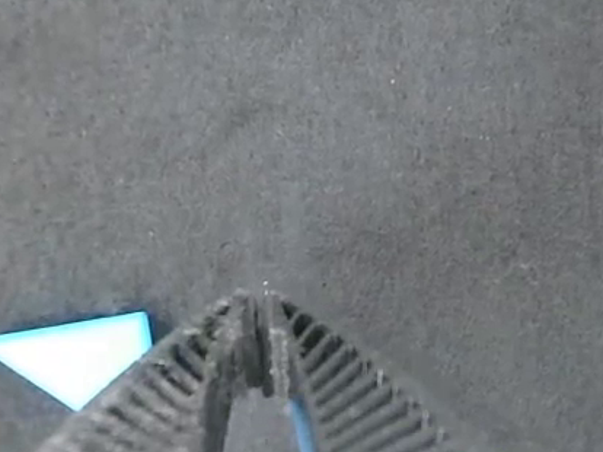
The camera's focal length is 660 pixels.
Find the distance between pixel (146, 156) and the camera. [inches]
6.2 inches.
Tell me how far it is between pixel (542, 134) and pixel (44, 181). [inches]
4.8 inches.
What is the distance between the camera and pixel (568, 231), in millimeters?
167 millimeters.
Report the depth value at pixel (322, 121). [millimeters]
161 millimeters.
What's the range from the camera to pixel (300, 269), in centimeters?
16.0 centimeters.
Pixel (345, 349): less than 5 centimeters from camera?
No.
